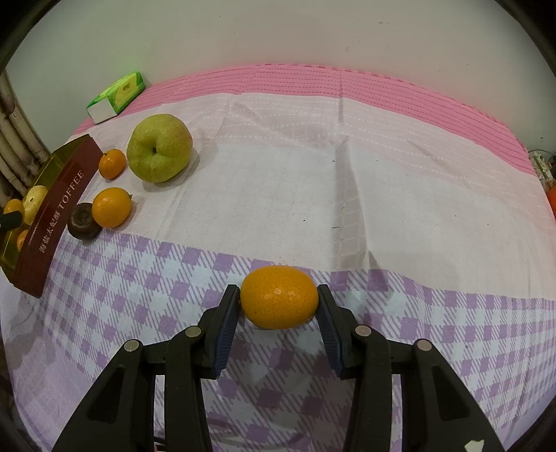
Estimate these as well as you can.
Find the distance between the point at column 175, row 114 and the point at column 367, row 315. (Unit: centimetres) ~33.5 cm
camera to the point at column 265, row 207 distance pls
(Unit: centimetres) ~15.8 cm
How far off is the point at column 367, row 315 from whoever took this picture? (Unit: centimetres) ~10.2 cm
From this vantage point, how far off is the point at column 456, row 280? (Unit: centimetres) ~11.8 cm
